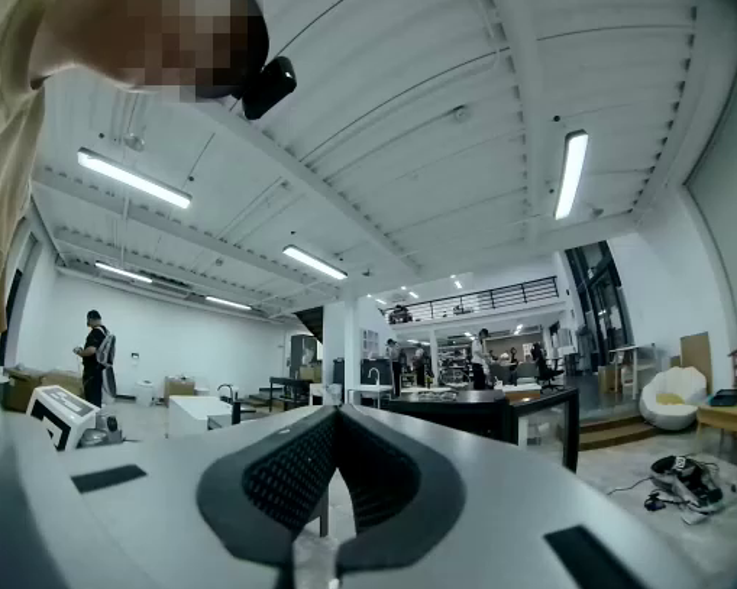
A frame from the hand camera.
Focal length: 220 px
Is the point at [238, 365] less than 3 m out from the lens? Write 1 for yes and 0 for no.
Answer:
0
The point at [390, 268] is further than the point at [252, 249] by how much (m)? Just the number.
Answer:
0.88
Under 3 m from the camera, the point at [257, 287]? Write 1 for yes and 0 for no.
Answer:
0
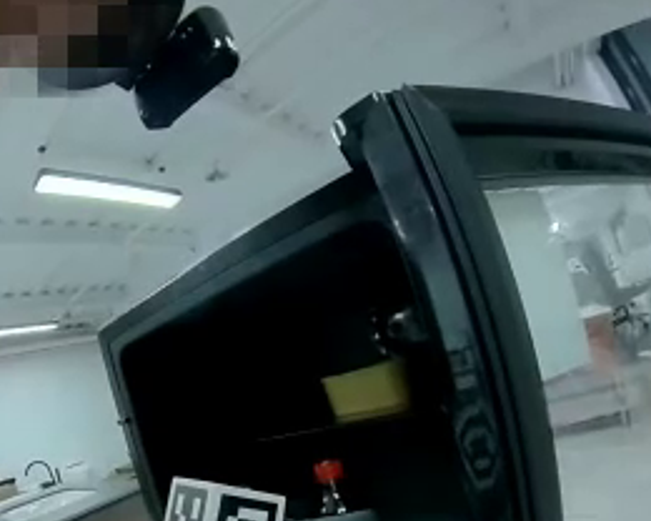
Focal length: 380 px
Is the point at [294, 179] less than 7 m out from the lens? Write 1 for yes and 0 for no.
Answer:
1
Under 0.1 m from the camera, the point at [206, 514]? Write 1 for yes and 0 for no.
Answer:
0
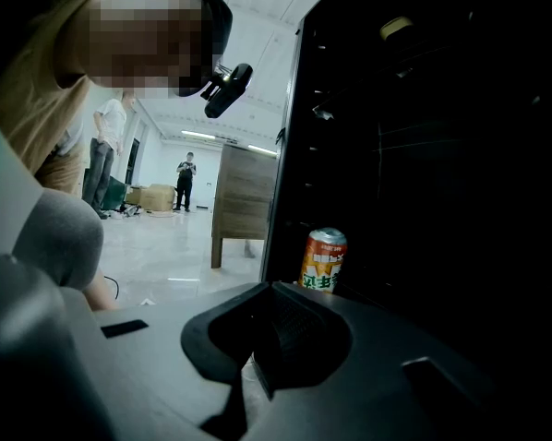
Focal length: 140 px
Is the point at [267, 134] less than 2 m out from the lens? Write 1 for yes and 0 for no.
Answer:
0
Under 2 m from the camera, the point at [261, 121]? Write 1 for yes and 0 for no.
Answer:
0
